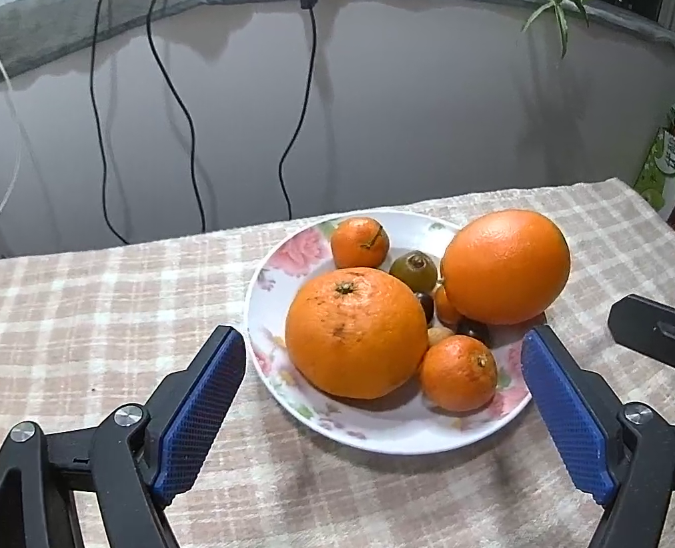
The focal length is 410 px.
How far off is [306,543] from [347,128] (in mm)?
446

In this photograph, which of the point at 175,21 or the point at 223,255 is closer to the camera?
the point at 223,255

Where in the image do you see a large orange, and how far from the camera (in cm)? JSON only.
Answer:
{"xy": [503, 266], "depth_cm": 19.9}

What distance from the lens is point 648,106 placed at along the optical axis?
573mm

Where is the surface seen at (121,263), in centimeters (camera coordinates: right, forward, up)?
(-16.9, 28.9, 0.3)

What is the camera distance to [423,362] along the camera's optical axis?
0.655 ft

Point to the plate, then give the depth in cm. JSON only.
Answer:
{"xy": [265, 291], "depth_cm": 24.2}

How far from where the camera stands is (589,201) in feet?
1.255

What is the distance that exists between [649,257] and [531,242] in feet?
0.773

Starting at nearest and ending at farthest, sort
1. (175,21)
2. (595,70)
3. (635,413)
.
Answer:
(635,413)
(175,21)
(595,70)

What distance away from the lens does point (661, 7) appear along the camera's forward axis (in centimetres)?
115.6

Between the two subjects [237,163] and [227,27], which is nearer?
[227,27]

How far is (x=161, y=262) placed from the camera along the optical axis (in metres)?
0.296

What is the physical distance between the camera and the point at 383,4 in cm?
37.8

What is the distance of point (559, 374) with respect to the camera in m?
0.087

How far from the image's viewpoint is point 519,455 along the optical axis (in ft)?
0.648

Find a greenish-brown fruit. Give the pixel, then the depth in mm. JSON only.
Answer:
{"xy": [413, 271], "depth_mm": 256}

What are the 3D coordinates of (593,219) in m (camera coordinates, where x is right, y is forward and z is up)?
(0.260, 0.358, 0.049)

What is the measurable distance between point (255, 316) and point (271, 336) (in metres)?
0.014

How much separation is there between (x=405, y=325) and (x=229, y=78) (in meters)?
0.351
